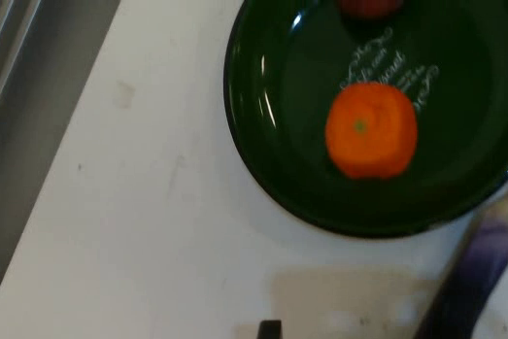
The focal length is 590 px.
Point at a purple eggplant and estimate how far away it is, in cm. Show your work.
Position in the image: (467, 292)
Edge pixels: (436, 294), (480, 314)
Size in pixels = √((480 - 436)² + (314 - 294)²) = 48 px
Real size ≈ 3.0 cm
Depth = focal length · real size / size in pixels = 590 · 3.0 / 48 = 36.9 cm
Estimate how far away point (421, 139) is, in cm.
41.6
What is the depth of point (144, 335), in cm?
47.0
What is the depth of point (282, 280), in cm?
44.3
